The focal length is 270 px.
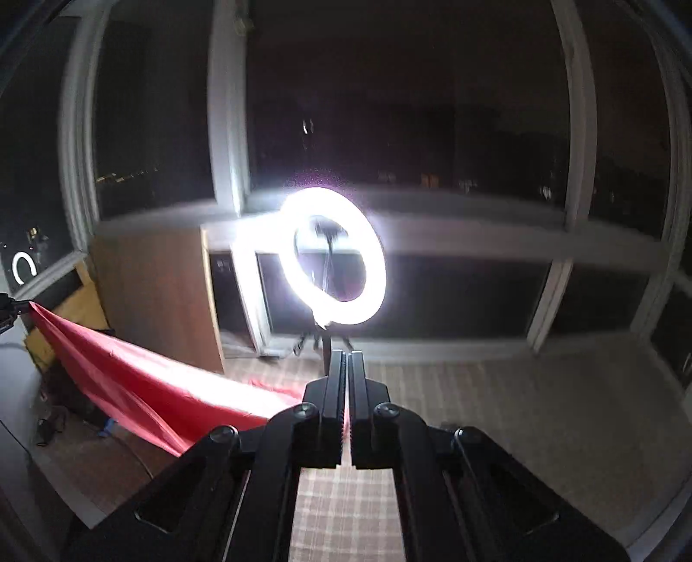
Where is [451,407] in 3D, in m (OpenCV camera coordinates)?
(0.254, 0.286, 0.565)

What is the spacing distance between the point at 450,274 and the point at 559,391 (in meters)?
0.487

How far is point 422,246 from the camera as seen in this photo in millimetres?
585

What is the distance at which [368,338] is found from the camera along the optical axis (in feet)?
2.634

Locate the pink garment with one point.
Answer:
(143, 381)

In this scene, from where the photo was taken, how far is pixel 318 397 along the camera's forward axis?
0.087m

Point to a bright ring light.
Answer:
(331,255)

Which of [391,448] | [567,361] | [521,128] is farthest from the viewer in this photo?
[567,361]

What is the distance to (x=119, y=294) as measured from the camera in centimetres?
65.8

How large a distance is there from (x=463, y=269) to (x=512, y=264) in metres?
0.154

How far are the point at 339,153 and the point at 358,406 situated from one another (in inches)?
23.35

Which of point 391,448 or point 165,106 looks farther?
point 165,106

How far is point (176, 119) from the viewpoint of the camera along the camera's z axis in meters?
0.492

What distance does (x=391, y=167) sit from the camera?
0.561 metres

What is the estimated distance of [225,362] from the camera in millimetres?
708

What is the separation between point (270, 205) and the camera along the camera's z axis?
58.2 centimetres

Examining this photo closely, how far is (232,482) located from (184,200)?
2.429 ft

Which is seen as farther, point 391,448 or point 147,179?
point 147,179

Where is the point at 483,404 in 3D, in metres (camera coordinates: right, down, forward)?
(0.342, 0.287, 0.558)
